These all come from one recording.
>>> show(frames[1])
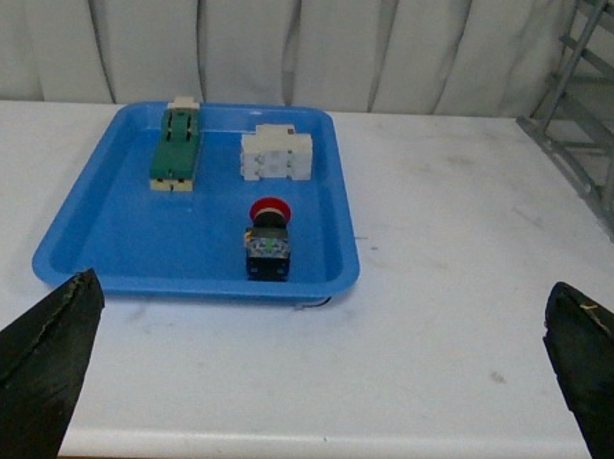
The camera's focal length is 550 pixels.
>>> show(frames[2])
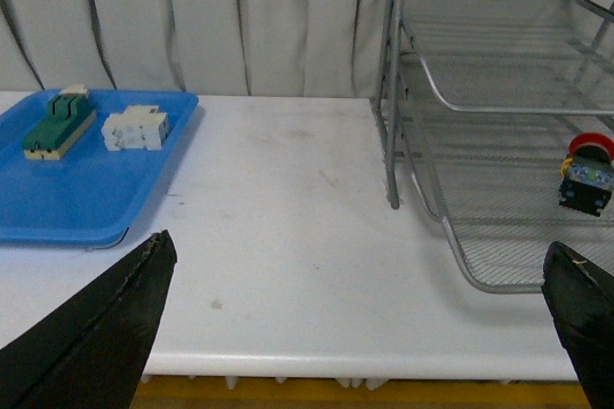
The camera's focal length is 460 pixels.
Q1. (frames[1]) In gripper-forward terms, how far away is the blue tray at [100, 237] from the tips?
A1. approximately 12.9 inches

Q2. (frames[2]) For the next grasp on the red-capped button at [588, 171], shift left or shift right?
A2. right

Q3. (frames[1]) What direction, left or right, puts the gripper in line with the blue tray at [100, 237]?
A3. left

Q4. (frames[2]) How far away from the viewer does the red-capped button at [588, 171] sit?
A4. approximately 14.8 inches

